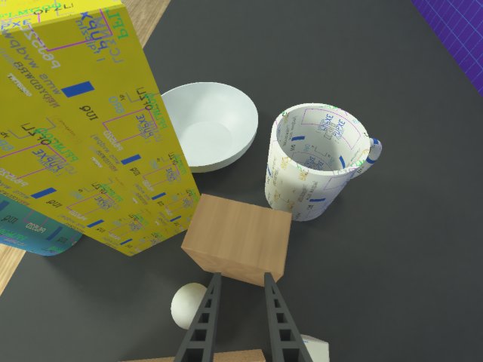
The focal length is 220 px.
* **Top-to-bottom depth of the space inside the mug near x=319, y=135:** 103 mm
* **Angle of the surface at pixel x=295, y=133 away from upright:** 0°
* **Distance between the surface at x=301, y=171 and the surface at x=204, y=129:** 220 mm
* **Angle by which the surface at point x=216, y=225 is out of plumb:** 90°
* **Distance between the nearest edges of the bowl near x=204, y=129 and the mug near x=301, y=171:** 35 mm
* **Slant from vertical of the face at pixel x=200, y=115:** 60°
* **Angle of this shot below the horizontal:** 59°
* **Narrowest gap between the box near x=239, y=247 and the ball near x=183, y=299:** 15 mm
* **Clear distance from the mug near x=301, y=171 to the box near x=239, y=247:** 38 mm
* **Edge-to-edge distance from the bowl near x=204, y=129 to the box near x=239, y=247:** 68 mm
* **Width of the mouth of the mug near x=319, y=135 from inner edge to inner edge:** 82 mm
